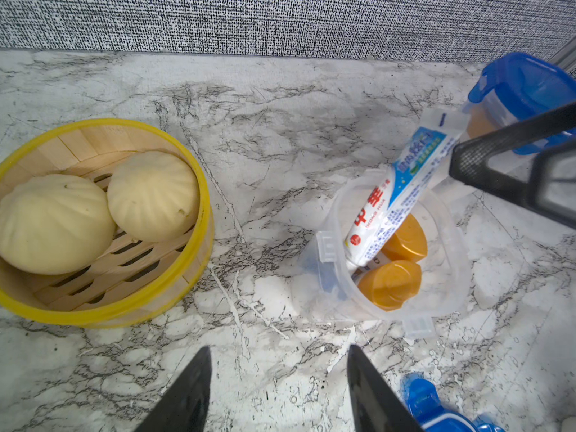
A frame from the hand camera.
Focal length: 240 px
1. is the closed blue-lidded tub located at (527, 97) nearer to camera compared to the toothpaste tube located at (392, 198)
nope
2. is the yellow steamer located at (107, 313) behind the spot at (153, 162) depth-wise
nope
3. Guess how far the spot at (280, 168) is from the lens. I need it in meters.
0.295
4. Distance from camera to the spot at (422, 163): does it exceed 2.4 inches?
yep
